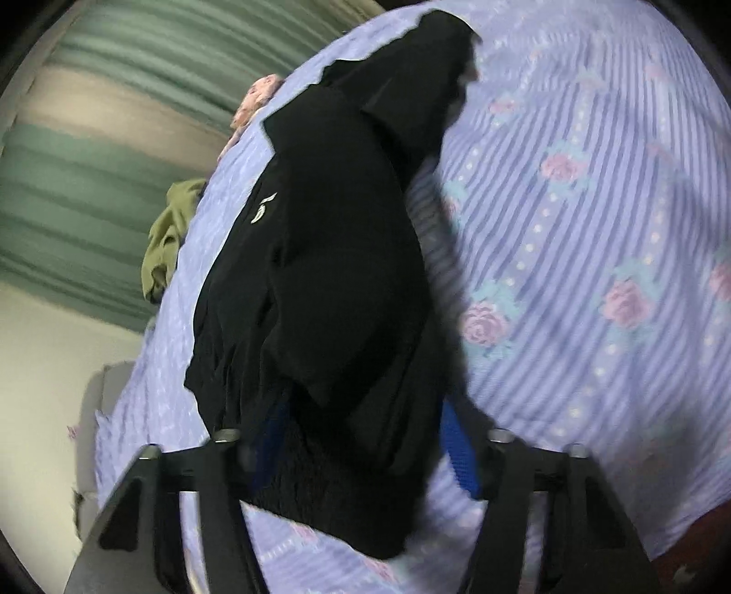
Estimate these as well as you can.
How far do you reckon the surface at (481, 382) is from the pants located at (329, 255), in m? roughly 0.076 m
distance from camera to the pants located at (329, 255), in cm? About 10.6 cm from the camera.
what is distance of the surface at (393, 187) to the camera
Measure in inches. I'd say 4.6 in.
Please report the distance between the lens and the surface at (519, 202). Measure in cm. I'd estimate 10.4 cm.
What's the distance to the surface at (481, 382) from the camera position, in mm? It's 97 mm away.
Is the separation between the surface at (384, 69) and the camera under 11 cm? no
